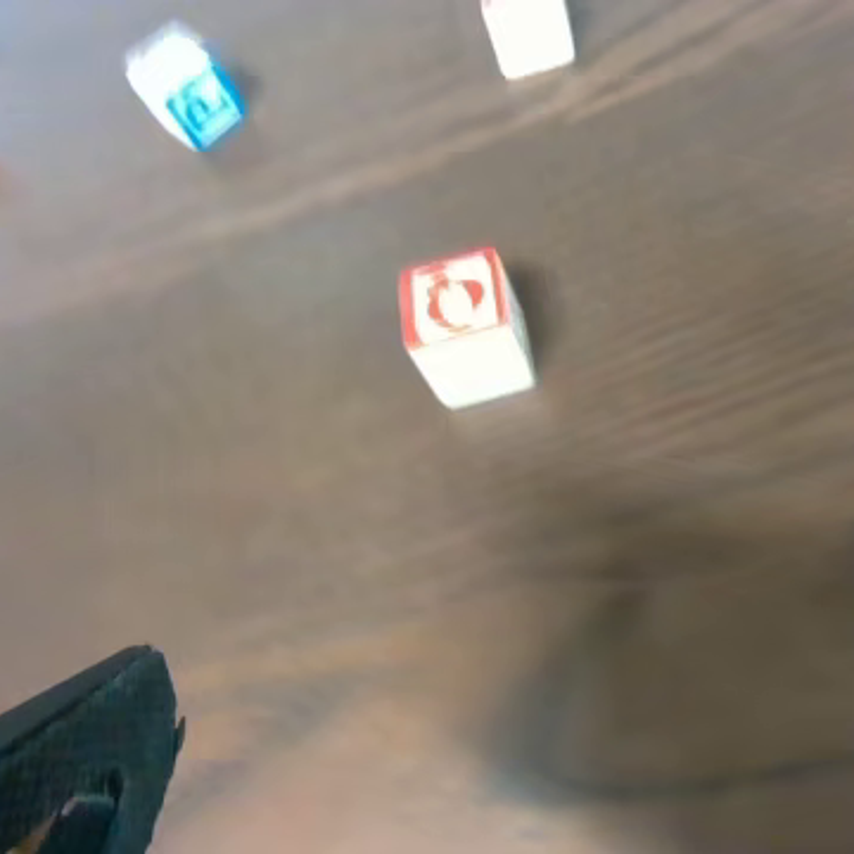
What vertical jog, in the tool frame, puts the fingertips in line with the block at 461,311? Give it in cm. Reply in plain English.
The vertical component of the block at 461,311's offset from the gripper axis, in the wrist image, is 1.0 centimeters up.
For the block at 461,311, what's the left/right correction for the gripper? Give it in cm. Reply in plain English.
With respect to the gripper tips, the lateral displacement of the block at 461,311 is 2.2 centimeters left.
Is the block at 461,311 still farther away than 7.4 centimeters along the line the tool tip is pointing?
Yep.
